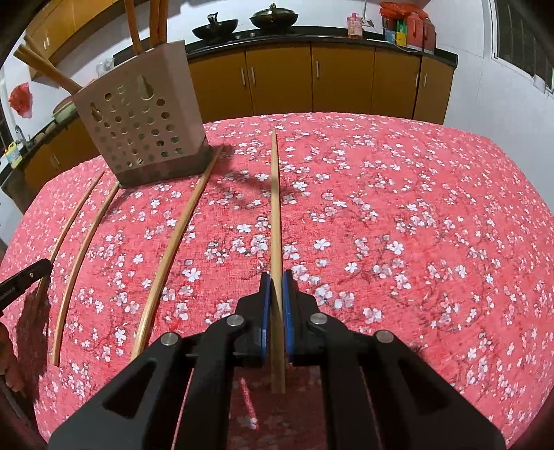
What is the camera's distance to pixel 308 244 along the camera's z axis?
150 mm

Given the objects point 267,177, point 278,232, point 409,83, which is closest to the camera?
point 278,232

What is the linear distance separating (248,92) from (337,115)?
3.523 ft

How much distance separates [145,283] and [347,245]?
0.15 m

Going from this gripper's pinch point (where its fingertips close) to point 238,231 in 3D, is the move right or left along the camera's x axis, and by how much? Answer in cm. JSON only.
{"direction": "left", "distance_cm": 3.1}

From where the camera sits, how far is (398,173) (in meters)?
0.20

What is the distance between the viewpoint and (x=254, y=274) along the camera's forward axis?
0.14 metres

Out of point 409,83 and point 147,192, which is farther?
point 409,83

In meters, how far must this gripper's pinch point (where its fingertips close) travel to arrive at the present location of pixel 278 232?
0.04

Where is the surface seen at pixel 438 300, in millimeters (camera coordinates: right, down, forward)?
(111, 51, 108)

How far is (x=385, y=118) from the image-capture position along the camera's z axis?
0.30 meters

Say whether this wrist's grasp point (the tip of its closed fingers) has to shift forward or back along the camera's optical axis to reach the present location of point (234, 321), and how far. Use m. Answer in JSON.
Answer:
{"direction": "back", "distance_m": 0.051}

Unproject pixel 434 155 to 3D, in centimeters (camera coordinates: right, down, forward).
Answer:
(21.7, -9.5, 22.4)

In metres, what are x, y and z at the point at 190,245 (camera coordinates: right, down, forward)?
(-0.067, 0.016, 0.158)

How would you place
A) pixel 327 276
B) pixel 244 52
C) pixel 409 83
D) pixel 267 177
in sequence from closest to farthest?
pixel 327 276 < pixel 267 177 < pixel 244 52 < pixel 409 83

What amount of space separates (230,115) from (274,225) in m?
1.31

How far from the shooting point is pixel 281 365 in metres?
0.10

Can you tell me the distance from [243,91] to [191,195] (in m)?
1.22

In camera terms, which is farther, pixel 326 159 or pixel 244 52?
pixel 244 52

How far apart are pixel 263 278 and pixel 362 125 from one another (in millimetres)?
278

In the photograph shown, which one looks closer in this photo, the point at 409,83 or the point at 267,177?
the point at 267,177

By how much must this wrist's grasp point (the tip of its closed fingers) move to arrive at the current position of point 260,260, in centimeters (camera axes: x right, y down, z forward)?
(-1.2, -1.2, 1.5)

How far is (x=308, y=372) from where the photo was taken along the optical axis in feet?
0.31

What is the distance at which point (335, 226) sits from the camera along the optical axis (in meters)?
0.16

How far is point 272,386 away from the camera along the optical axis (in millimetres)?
89

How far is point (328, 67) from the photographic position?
3.317 feet

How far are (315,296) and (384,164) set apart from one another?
0.555 ft
